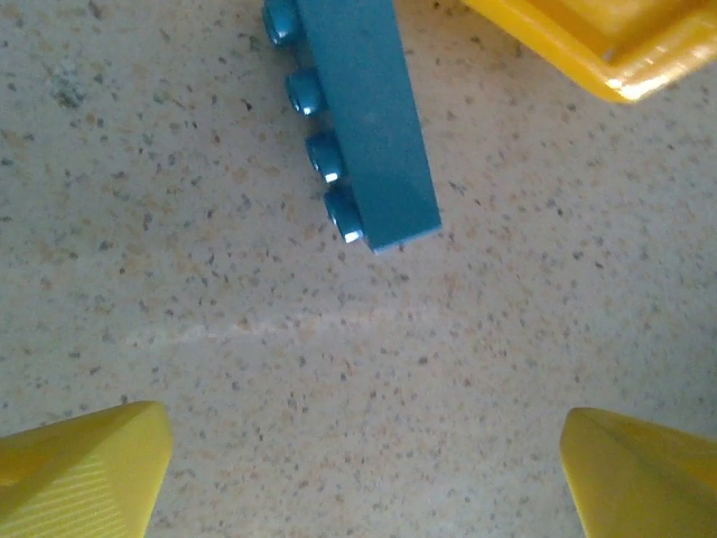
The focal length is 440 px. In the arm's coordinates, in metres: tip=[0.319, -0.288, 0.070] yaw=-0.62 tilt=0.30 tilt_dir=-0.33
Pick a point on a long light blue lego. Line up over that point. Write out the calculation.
Long light blue lego: at (350, 83)
Where the gripper would land: (315, 306)
Gap right in the image ≈ 0.005 m
Gap up in the image ≈ 0.069 m
Image right, in the arm's axes = (cos(yaw), sin(yaw)) = (cos(-0.62), sin(-0.62)) = (0.814, -0.581)
Image up, in the arm's axes = (-sin(yaw), cos(yaw)) = (0.581, 0.814)
Move = gap right × image right + gap up × image up = 0.005 × (0.814, -0.581) + 0.069 × (0.581, 0.814) = (0.044, 0.053) m
New position = tip + move = (0.319, -0.288) + (0.044, 0.053) = (0.363, -0.235) m
Distance to move = √(0.044² + 0.053²) = 0.069 m
Already lined up (within 0.02 m)? 0.069 ≥ 0.02, so no
